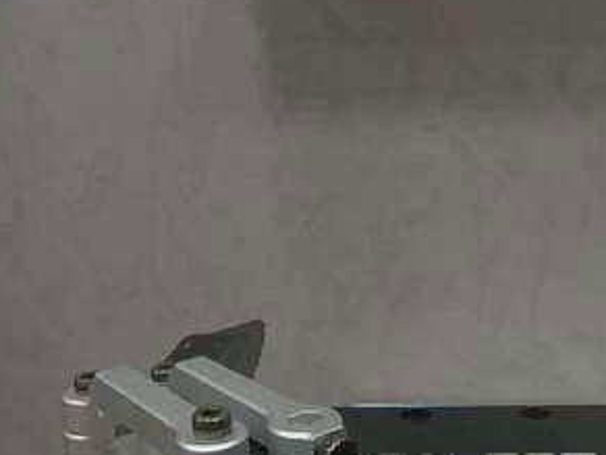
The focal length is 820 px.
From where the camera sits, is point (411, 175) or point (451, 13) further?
point (411, 175)

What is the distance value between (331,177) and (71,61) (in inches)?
8.79

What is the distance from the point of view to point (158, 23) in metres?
0.635

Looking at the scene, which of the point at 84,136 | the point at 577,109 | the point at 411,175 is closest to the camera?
the point at 577,109

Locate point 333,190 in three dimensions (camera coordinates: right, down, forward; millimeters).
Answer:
(25, -30, 641)

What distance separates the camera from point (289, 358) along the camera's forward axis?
69.2 cm

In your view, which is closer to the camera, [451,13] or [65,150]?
[451,13]

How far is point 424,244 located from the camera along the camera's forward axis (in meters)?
0.637

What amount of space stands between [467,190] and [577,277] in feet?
0.358

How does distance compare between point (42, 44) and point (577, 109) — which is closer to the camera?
point (577, 109)

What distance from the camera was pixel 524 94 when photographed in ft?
1.922

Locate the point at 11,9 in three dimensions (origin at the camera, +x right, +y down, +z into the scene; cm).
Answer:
(-22.6, -17.1, 65.9)

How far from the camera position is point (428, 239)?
63.6cm

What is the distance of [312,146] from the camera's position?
635 millimetres

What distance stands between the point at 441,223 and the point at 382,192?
0.051m

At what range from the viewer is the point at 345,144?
628 mm

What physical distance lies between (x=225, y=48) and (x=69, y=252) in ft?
0.716

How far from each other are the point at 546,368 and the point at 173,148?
343 mm

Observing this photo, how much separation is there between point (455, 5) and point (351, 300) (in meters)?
0.246

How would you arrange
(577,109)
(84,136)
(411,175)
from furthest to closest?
(84,136), (411,175), (577,109)

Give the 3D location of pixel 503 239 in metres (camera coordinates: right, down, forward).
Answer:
(0.155, 0.010, 0.622)

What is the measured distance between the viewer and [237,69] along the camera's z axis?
0.631 m

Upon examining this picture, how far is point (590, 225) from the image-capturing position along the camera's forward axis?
603 mm
